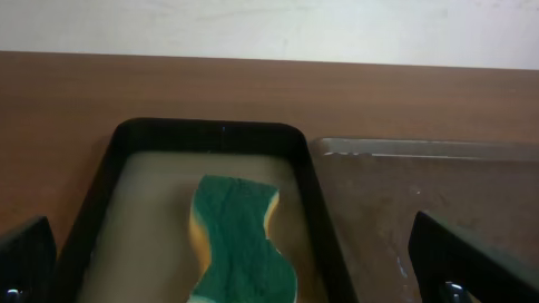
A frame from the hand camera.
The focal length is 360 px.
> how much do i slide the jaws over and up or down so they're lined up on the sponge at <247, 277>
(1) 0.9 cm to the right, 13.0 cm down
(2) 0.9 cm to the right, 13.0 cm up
1
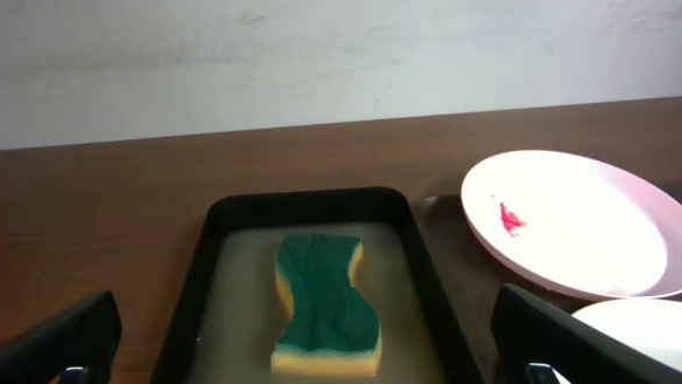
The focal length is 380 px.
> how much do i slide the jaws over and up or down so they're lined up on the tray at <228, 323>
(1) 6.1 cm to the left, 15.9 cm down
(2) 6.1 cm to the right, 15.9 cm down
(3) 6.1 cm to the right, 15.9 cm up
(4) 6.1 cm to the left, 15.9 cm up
1
